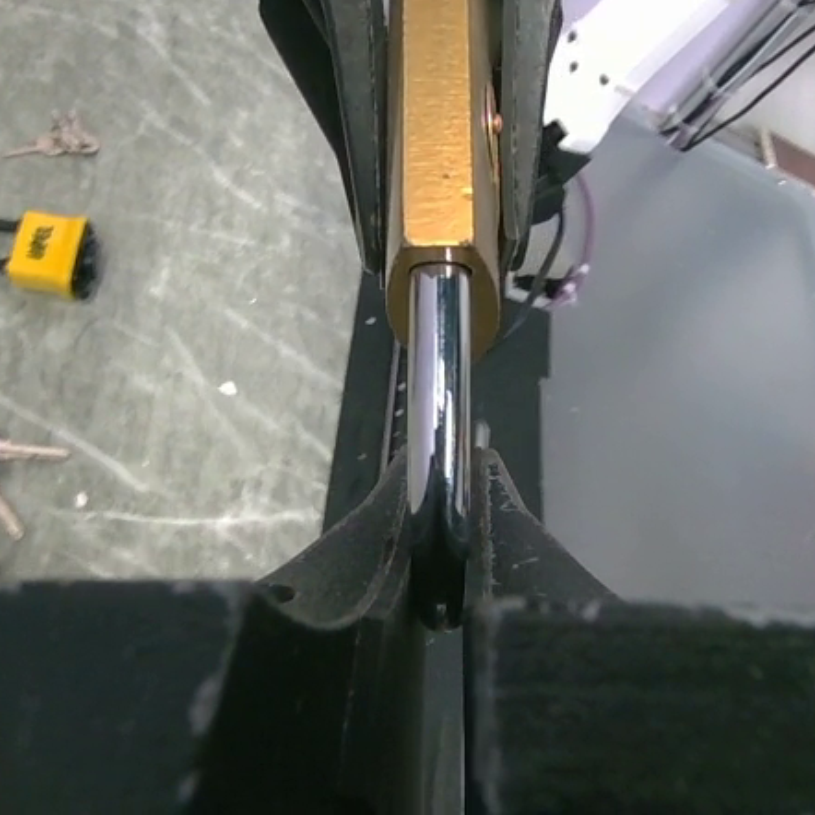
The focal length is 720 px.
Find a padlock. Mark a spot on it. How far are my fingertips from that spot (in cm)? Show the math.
Where the fingertips would meet: pixel (457, 463), depth ≈ 14.9 cm
Padlock: pixel (56, 248), depth ≈ 41.9 cm
Forward = object depth - fingertip depth = 41.9 - 14.9 = 27.0 cm
Right of the fingertips ≈ -24.6 cm
Down from the fingertips ≈ -9.3 cm
Straight-line distance = √(forward² + right² + down²) = √(27.0² + (-24.6)² + (-9.3)²) = 37.7 cm
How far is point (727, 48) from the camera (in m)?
0.745
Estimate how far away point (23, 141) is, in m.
0.470
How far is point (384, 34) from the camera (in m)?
0.118
